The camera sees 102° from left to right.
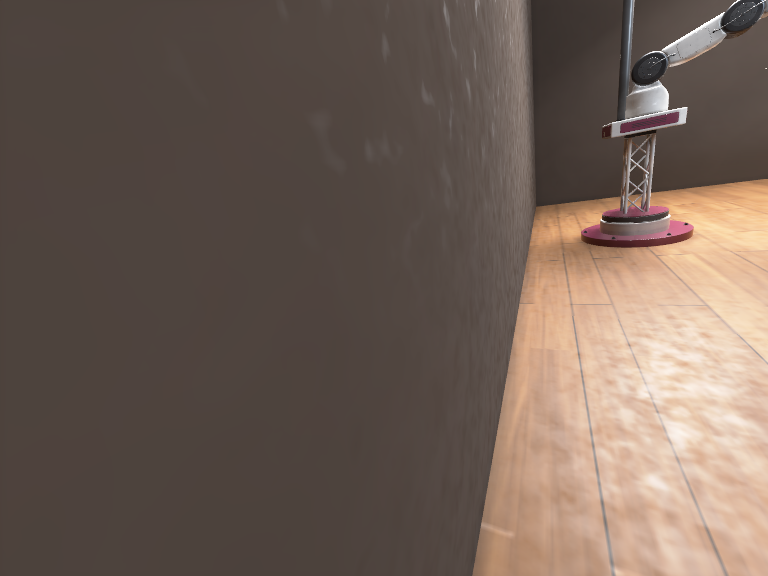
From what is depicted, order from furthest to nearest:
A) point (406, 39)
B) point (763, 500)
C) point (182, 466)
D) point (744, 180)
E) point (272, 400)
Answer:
point (744, 180) > point (763, 500) > point (406, 39) > point (272, 400) > point (182, 466)

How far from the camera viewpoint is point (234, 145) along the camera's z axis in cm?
13.0

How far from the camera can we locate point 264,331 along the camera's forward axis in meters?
0.143

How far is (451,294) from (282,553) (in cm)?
32.6

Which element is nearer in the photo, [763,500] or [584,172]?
[763,500]

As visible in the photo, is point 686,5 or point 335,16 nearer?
point 335,16

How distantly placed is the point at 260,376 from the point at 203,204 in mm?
76

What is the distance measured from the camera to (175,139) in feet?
0.359

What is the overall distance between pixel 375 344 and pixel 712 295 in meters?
1.552

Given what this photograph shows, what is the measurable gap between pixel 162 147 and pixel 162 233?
29 millimetres

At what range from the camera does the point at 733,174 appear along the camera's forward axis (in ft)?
9.582

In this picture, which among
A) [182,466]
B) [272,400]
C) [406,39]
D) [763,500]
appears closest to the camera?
[182,466]

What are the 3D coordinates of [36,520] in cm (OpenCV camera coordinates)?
(-8.8, 5.9, 7.9)

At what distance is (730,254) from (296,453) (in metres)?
2.155

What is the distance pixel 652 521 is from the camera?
0.532 metres

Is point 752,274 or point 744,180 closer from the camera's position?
point 752,274

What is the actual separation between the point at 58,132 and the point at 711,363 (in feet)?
4.159

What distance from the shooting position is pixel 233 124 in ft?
0.426

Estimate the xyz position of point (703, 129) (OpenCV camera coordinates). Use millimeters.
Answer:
(2987, -1482, 2896)

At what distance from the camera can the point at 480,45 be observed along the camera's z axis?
63.1 centimetres

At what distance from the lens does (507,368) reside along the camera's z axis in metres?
0.970

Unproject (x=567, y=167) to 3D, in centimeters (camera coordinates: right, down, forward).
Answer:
(204.5, -134.3, 345.2)

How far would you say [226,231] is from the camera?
126 millimetres
